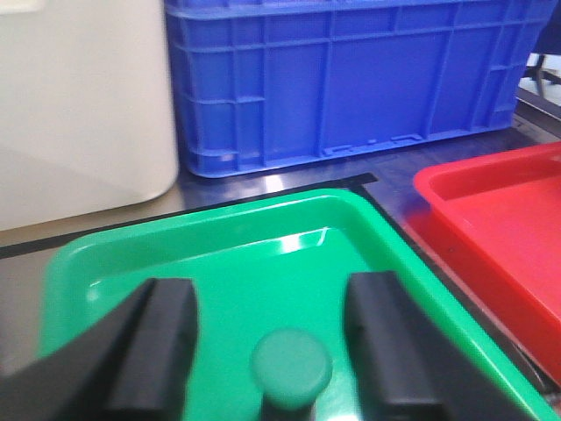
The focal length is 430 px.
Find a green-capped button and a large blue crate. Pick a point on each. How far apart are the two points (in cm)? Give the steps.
Green-capped button: pixel (291, 361), depth: about 20.0 cm
Large blue crate: pixel (289, 82), depth: about 41.9 cm
Offset across the image: about 18.4 cm
Depth offset = 41.9 - 20.0 = 21.9 cm
Distance = sqrt(offset across the image^2 + depth offset^2) = sqrt(18.4^2 + 21.9^2) = 28.6 cm
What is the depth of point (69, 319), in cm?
28.4
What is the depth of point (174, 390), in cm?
8.2
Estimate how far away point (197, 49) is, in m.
0.371
